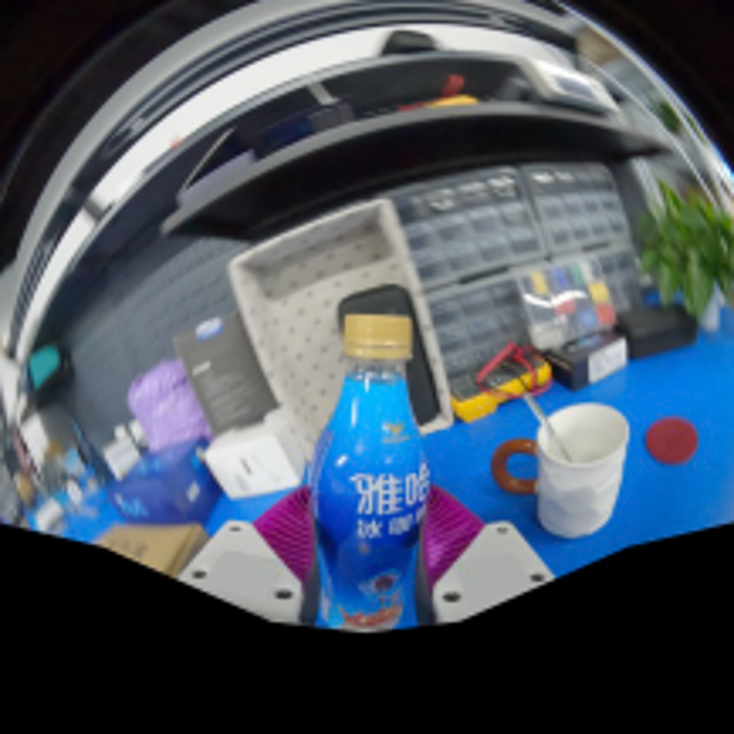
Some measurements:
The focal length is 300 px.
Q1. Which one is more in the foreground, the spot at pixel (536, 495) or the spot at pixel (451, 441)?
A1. spot at pixel (536, 495)

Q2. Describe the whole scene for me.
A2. A gripper with purple ribbed fingers is at a blue drink bottle with a gold cap, above a bright blue tabletop. A white mug with a brown handle and a red disc are to the right. Behind them are boxes, a light-coloured bin, clear-fronted drawers and a green plant.

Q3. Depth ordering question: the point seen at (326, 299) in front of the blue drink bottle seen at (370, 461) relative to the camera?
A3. No.

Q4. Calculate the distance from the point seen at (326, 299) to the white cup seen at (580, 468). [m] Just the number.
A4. 0.423

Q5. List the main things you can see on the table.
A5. Bottle, mug, boxes, storage bin, red disc, plant

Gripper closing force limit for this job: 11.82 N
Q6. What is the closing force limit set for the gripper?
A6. 11.82 N

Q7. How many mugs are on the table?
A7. There is one mug on the table.

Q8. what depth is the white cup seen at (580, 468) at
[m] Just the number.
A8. 0.152

